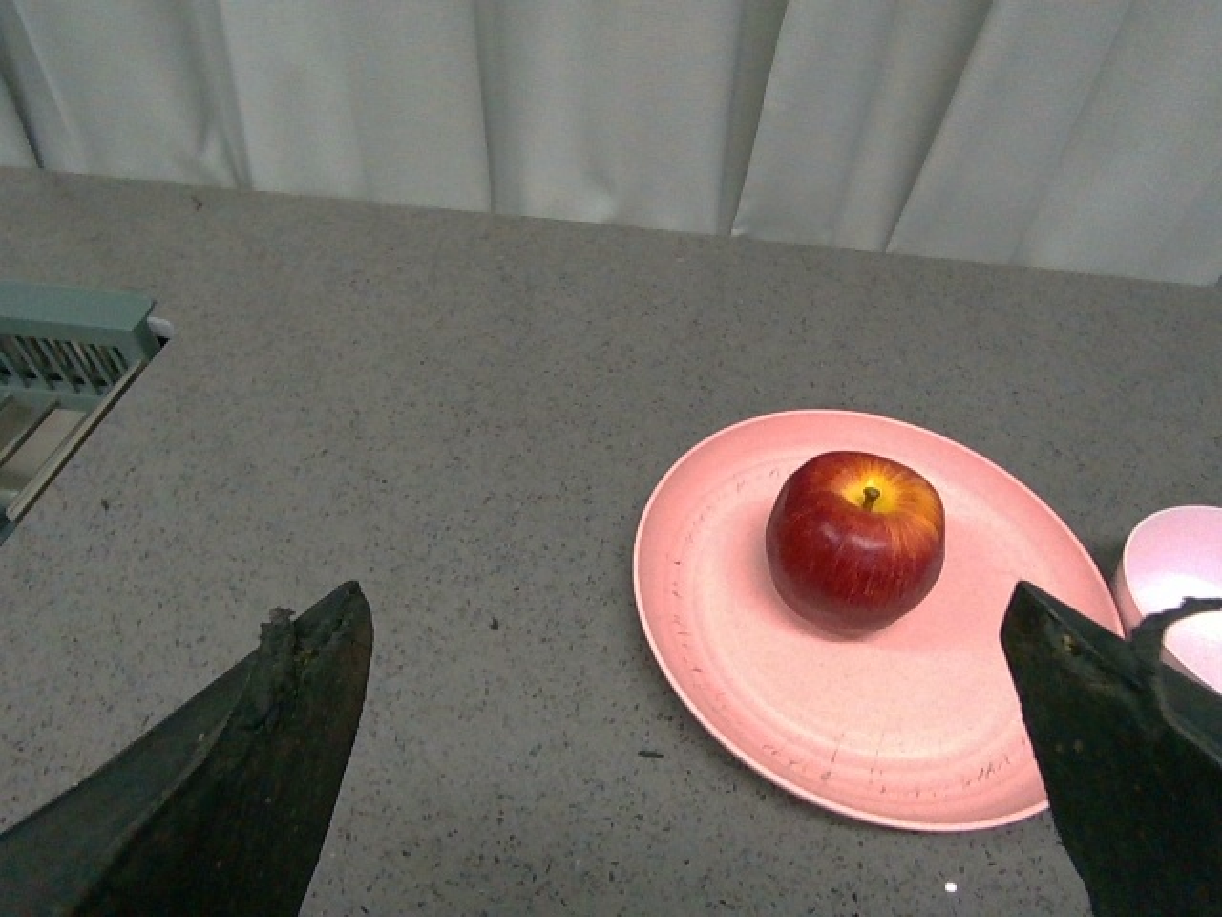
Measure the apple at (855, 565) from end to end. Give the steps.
Physical size ≈ 8.0 cm
Edges: (855, 451), (855, 631)
Apparent size = 631 − 451 = 180 px
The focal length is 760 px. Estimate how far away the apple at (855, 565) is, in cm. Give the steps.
Depth = focal length × physical size / apparent size = 760 × 8.0 / 180 = 33.8 cm
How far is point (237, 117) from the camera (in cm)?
61.8
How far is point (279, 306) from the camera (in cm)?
54.0
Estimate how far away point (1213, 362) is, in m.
0.547
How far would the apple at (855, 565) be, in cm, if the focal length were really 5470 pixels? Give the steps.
Depth = focal length × physical size / apparent size = 5470 × 8.0 / 180 = 243.1 cm
